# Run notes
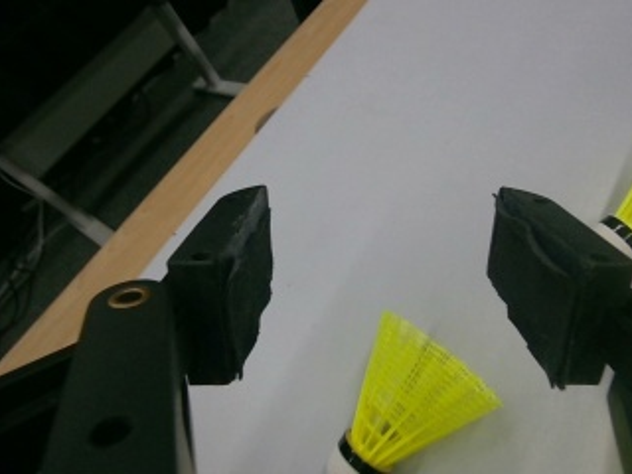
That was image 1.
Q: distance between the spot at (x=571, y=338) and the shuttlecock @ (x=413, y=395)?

4.9 inches or so.

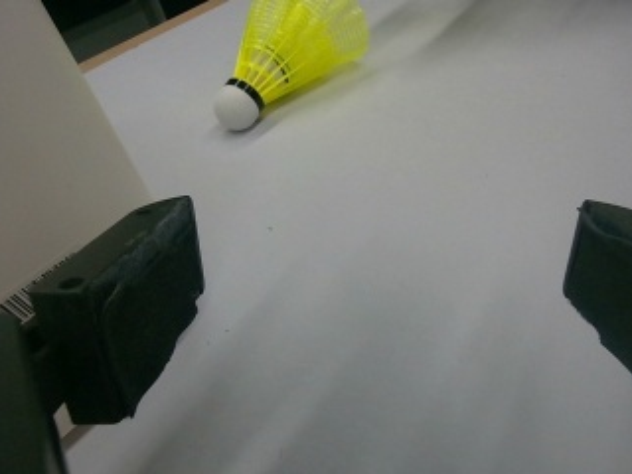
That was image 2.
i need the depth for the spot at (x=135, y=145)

Around 11.4 inches.

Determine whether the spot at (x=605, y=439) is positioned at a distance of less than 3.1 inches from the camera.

No

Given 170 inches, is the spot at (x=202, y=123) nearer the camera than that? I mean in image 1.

Yes

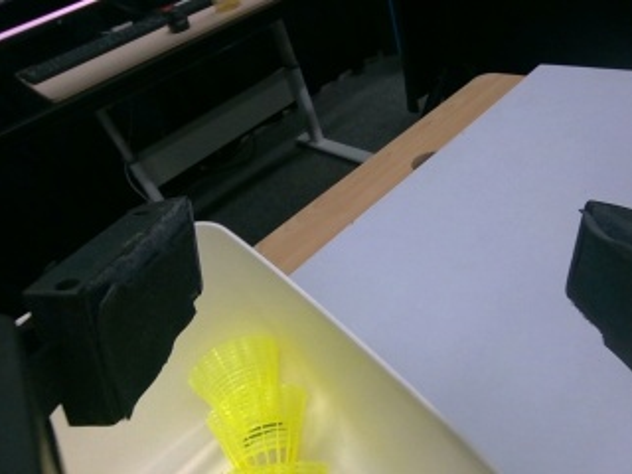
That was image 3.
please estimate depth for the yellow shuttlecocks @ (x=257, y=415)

Around 10.8 inches.

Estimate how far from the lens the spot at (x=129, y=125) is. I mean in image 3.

I'd estimate 62.6 inches.

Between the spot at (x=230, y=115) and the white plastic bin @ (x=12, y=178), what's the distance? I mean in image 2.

Looks like 6.4 inches.

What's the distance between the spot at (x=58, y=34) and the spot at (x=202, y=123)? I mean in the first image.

Around 20.7 inches, point to point.

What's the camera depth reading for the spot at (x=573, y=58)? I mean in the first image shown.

11.9 inches.

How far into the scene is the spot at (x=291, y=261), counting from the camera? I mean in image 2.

7.4 inches or so.

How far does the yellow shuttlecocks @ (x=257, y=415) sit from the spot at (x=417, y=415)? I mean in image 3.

Around 6.1 inches, point to point.

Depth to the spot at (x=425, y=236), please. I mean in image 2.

Its depth is about 7.1 inches.

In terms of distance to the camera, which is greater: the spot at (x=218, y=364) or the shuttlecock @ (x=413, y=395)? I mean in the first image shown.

That's the shuttlecock @ (x=413, y=395).

